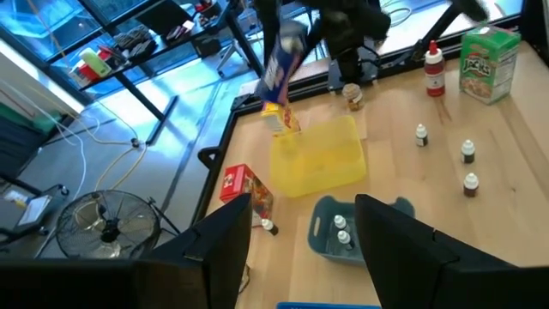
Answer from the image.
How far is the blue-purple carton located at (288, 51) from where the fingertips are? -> Approximately 21.4 cm.
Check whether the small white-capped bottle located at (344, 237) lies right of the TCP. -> yes
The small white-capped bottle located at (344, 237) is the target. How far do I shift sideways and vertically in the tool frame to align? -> It's 9.4 cm right and 20.9 cm down in the gripper's frame.
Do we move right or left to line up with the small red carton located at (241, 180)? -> From what I can see, left.
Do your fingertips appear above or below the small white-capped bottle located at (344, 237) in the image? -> The fingertips appear above the small white-capped bottle located at (344, 237) in the image.
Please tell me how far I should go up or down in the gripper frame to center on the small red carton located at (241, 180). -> The up/down offset of the small red carton located at (241, 180) from the tool axis, in the gripper's own frame, is 15.5 cm down.
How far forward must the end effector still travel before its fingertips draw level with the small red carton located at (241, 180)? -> 36.0 cm.
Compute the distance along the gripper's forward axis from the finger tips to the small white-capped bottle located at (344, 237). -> That'd be 26.7 cm.
